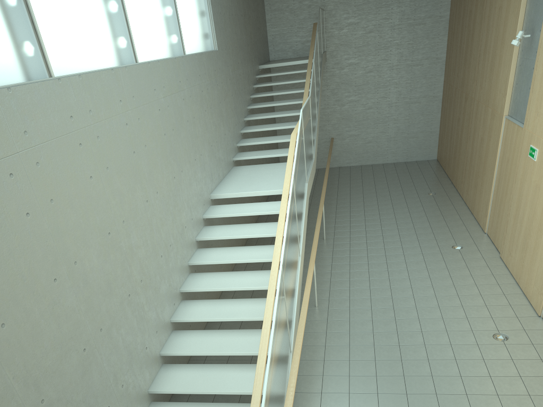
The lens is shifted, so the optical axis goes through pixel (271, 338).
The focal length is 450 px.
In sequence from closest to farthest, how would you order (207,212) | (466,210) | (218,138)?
(207,212), (218,138), (466,210)

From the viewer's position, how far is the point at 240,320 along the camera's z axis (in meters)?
5.40

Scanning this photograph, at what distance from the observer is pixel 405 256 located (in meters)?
8.12

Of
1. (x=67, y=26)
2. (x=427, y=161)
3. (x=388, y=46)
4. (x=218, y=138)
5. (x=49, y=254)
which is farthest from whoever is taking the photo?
(x=427, y=161)

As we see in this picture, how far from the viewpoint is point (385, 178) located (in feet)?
40.5

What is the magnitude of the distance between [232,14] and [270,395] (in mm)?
8325

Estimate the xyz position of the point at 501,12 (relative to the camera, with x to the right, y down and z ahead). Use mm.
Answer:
(3829, -5430, 7504)

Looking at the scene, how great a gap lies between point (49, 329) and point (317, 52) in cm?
888

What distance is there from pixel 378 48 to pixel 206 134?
25.7ft

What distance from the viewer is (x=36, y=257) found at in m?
3.23

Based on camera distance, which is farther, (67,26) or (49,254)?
(67,26)

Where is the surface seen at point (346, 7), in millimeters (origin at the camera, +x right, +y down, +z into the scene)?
(1926, -8552, 11647)

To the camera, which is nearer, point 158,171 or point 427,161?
point 158,171

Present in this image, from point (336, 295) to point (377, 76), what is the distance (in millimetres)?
8537

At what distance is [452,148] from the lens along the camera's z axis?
1126 cm

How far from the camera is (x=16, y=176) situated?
3.04 metres

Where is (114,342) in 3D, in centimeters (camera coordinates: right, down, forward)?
(-148, 4, 427)

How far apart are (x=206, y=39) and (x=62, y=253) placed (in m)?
5.53

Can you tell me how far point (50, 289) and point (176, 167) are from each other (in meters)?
3.07

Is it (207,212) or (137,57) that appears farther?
(207,212)

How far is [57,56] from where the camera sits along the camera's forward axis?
11.6ft

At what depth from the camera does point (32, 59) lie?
10.7ft

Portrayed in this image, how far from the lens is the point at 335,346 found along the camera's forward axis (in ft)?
19.9
